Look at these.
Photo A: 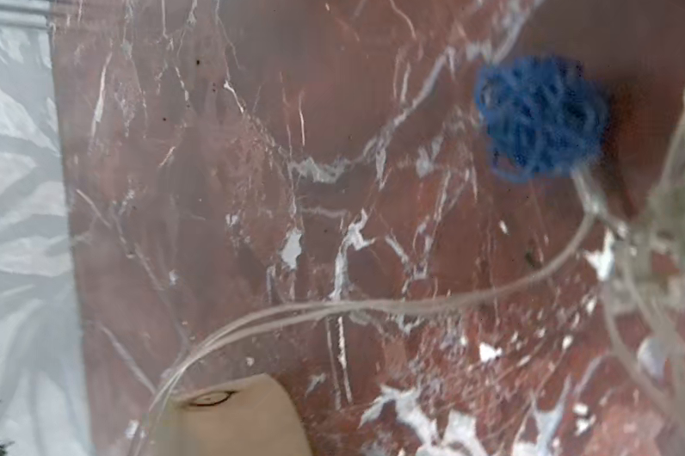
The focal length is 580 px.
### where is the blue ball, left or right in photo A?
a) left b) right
b) right

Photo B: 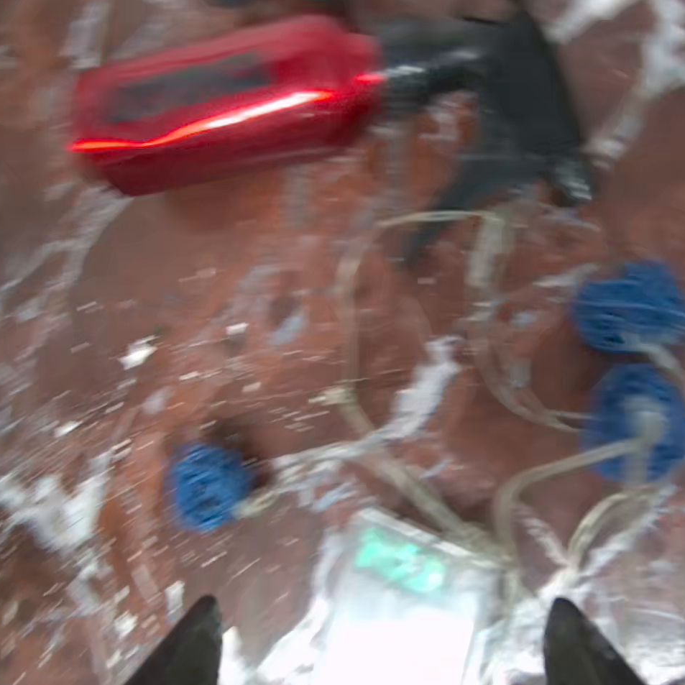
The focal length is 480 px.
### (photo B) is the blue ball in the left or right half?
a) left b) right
a) left

